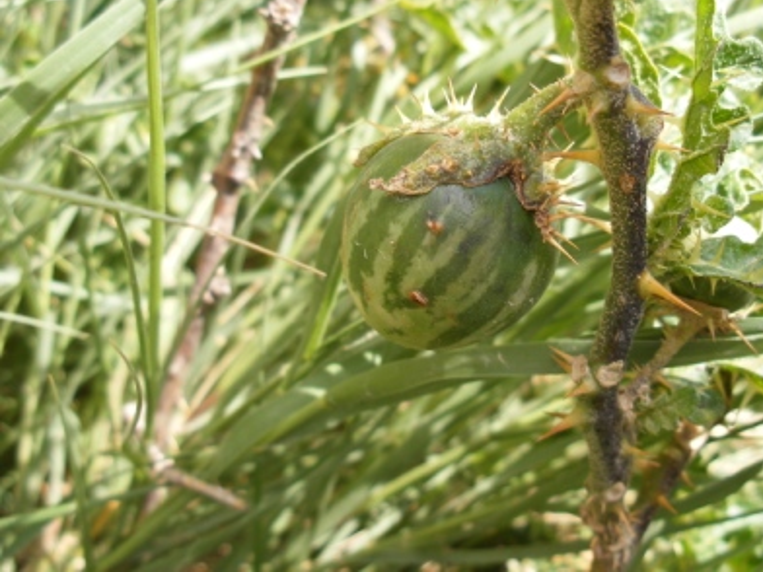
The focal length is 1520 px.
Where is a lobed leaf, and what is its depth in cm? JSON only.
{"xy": [707, 115], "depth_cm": 18.7}
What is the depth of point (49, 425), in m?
0.29
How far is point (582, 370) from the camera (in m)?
0.20
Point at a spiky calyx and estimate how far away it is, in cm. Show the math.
Position in the image: (483, 148)
Edges: (357, 162), (545, 143)
Apparent size = √((545 - 357)² + (162 - 143)²) = 189 px
Physical size ≈ 2.4 cm
Distance from the camera = focal length · physical size / apparent size = 1520 · 2.4 / 189 = 19.3 cm
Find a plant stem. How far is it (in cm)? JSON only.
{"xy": [232, 193], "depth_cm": 28.2}
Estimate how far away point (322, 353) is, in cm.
23.9
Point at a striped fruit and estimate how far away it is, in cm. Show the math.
Position in the image: (440, 255)
Edges: (345, 216), (540, 296)
Apparent size = √((540 - 345)² + (296 - 216)²) = 211 px
Physical size ≈ 2.6 cm
Distance from the camera = focal length · physical size / apparent size = 1520 · 2.6 / 211 = 18.7 cm
